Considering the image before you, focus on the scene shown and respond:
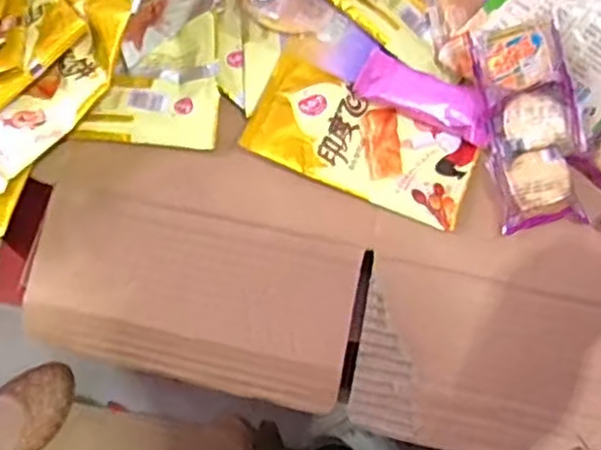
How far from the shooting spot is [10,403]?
854 millimetres

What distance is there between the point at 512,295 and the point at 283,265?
0.487ft

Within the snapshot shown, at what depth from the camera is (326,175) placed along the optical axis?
1.526ft

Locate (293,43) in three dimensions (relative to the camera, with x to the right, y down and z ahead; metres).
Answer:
(-0.005, -0.131, 0.493)

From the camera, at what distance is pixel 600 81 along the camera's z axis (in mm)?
462

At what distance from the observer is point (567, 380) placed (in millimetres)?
440

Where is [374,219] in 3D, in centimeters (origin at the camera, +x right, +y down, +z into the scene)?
(4.9, -0.4, 45.8)

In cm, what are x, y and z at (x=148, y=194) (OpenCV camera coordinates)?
(-10.5, -2.1, 47.3)

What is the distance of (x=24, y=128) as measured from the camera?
0.456m

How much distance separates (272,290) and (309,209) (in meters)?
0.059

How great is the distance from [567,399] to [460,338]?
75 millimetres

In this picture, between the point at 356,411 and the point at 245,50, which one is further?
the point at 245,50

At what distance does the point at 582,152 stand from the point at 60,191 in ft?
1.159

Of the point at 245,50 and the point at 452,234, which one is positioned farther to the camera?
the point at 245,50

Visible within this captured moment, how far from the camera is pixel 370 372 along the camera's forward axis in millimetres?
449

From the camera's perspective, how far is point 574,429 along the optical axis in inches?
17.23

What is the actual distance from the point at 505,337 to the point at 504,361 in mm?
15

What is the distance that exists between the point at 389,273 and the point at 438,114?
11.3 centimetres

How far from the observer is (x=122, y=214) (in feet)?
1.539

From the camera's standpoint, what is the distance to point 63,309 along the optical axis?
0.468 meters
